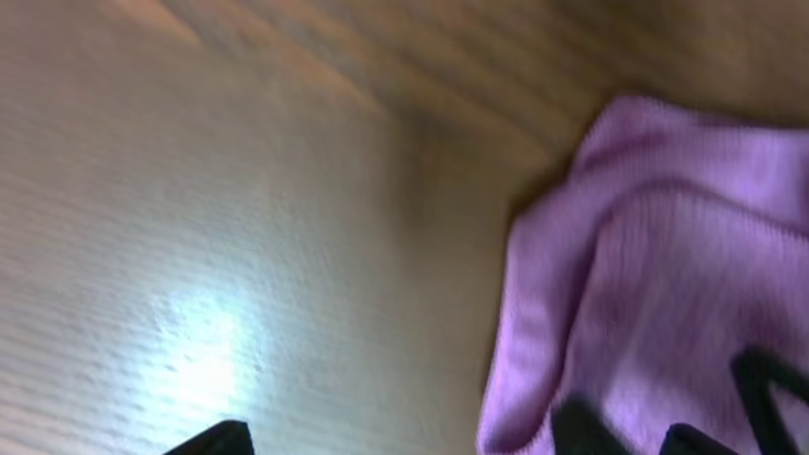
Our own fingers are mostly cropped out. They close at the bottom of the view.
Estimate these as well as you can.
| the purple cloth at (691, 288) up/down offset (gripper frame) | 25 mm down |
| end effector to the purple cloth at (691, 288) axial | 114 mm |
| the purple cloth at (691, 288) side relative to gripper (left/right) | right |
